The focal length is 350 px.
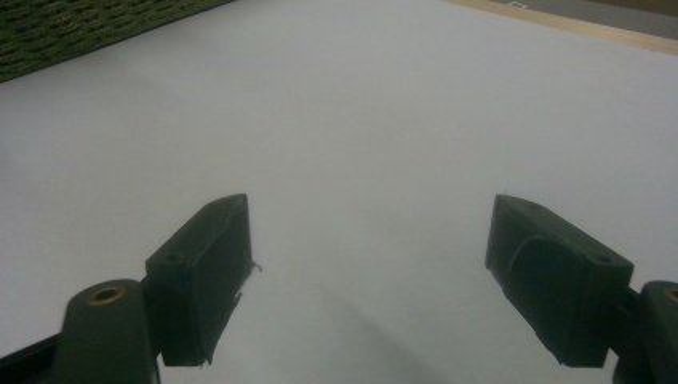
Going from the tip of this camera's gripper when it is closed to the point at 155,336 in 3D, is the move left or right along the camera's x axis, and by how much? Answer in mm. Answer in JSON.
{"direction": "left", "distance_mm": 43}

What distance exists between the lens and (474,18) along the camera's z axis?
1.235 feet

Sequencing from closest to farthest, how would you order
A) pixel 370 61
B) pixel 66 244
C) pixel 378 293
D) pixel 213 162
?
pixel 378 293 → pixel 66 244 → pixel 213 162 → pixel 370 61

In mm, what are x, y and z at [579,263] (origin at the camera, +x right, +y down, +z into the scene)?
(46, 14, 66)

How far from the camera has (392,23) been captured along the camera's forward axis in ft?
1.232

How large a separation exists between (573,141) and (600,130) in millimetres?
26

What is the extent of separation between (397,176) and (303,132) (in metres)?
0.078

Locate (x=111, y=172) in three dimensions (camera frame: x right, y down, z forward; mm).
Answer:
(-151, -13, 229)

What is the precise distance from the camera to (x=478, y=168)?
0.709 ft

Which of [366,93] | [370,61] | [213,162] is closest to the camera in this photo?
[213,162]

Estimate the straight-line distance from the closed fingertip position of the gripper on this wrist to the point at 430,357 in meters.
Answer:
0.074

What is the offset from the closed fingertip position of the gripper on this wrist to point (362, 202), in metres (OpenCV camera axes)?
(0.005, 0.000, 0.089)

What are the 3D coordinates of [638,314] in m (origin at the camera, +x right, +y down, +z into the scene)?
(0.052, 0.021, 0.060)

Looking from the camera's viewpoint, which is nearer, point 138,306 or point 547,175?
point 138,306

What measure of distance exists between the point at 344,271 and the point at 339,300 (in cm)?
1.5

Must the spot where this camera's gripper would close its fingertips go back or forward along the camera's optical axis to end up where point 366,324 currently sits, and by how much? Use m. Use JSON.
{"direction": "forward", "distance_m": 0.041}

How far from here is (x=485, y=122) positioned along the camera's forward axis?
24.9 cm

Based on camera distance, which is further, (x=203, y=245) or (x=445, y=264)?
(x=445, y=264)

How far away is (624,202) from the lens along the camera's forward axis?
19.3 centimetres

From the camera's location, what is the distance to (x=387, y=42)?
0.343m

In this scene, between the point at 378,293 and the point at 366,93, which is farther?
the point at 366,93

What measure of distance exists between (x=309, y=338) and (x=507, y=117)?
20.6 centimetres

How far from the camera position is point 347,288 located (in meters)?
0.165

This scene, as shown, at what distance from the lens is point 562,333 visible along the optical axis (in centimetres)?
7.0

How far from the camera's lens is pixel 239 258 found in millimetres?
87

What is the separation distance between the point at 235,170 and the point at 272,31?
216mm

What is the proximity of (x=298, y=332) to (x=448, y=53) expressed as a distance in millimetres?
283
